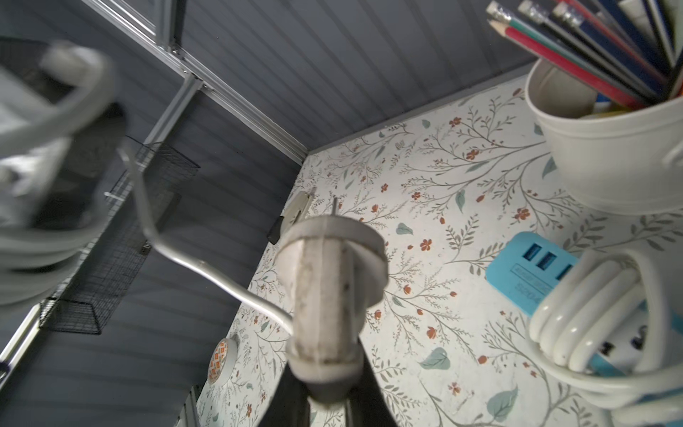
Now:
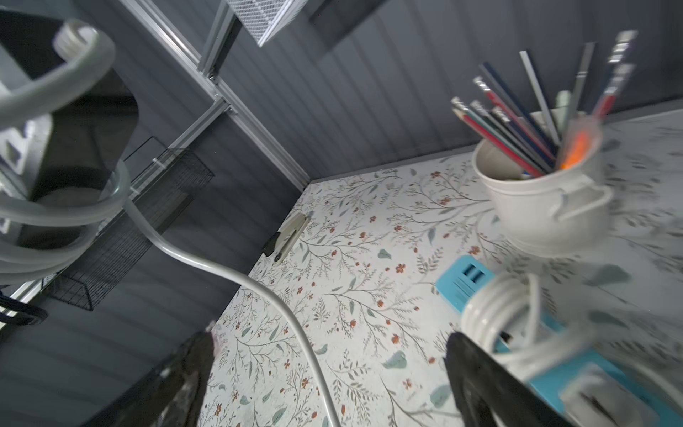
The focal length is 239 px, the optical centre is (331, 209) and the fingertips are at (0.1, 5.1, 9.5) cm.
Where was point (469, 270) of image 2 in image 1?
[531, 251]
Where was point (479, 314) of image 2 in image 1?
[564, 320]
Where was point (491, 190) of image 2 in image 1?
[555, 134]
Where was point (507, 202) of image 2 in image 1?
[581, 148]
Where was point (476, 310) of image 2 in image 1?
[557, 313]
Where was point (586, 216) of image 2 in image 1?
out of view
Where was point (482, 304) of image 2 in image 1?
[566, 306]
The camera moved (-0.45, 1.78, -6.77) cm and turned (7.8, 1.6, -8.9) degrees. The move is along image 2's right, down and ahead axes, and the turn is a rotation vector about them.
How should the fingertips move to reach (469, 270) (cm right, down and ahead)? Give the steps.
Match in image 1: (531, 251)
Lens distortion: small
With the camera's turn undone = (531, 251) rotated by (-7.8, -1.6, 8.9) degrees = (517, 315)
Shift in x = 517 - 469 = 48 px
Pixels from centre = 517 - 331 = 186 px
Depth = (focal length × move right - pixels from centre × move ahead) / shift = (239 × (-0.45) - 186 × (-6.77)) / 48 = (-107.55 - (-1259.22)) / 48 = 1151.67 / 48 = 24.0 cm
Right of the camera ≈ 13.9 cm
Down from the camera ≈ 5.7 cm
From the fingertips = (right, down, depth) - fingertips = (13.9, 5.7, 24.0) - (0.1, 5.1, 9.5) = (13.8, 0.6, 14.5) cm
Between the fingers? no
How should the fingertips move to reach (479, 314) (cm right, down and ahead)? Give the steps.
Match in image 1: (564, 320)
Lens distortion: small
With the camera's turn undone = (564, 320) rotated by (-7.8, -1.6, 8.9) degrees = (547, 396)
Shift in y = 396 - 314 = 82 px
Pixels from centre = 396 - 209 = 187 px
Depth = (focal length × move down - pixels from centre × move ahead) / shift = (239 × 1.78 - 187 × (-6.77)) / 82 = (425.42 - (-1265.99)) / 82 = 1691.41 / 82 = 20.6 cm
Right of the camera ≈ 12.8 cm
Down from the camera ≈ 8.5 cm
From the fingertips = (right, down, depth) - fingertips = (12.8, 8.5, 20.6) - (0.1, 5.1, 9.5) = (12.7, 3.4, 11.1) cm
Between the fingers? no
